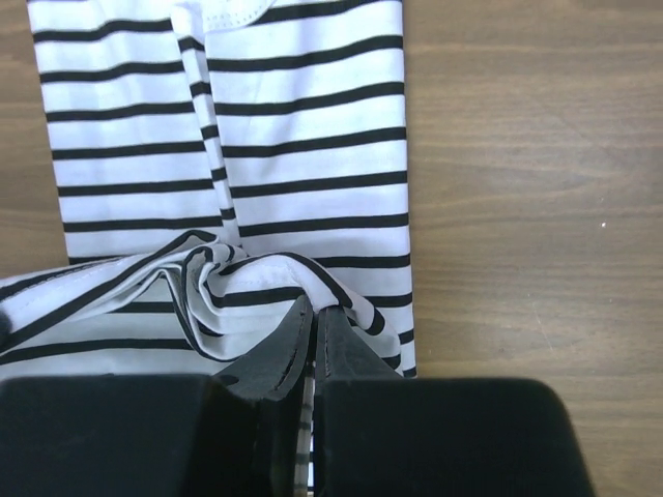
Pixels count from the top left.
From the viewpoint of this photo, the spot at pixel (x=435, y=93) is 178 mm away.
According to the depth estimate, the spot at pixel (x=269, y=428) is 48 mm from the camera.
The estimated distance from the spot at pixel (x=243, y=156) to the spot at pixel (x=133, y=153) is 59 mm.
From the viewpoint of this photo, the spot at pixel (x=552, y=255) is 182 mm away.
